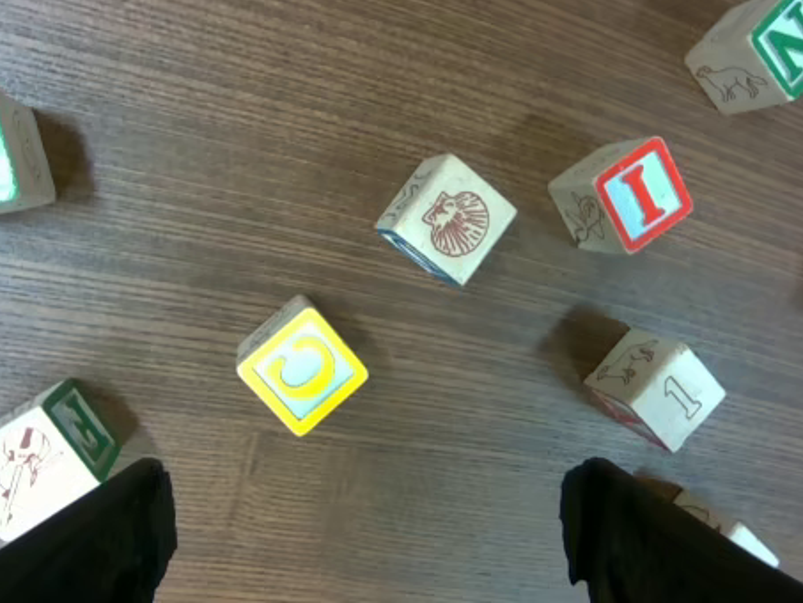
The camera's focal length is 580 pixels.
### Does the left side of the frame lie nearer to the green-faced cube at 770,46 than the right side does?
A) no
B) yes
A

### Gust hitting the small wooden cube at 619,194 on its outward-facing side: would it move left or right in the photo?
A) right
B) left
B

### If the picture were flipped upside down, would the green-faced cube at 770,46 be above the yellow cube at 300,369?
A) yes
B) no
B

### A person stands opposite the camera, facing it. Is 'reach left from the green-faced cube at 770,46' the right advice for getting the yellow cube at 300,369?
A) yes
B) no
B

### To nest the yellow cube at 300,369 onto the small wooden cube at 619,194, which horizontal direction must the yellow cube at 300,369 move as the camera sees it: left or right?
A) right
B) left
A

### A curtain is raised over the photo from its bottom edge. Which of the green-faced cube at 770,46 or the yellow cube at 300,369 gets covered first?
A) the yellow cube
B) the green-faced cube
A

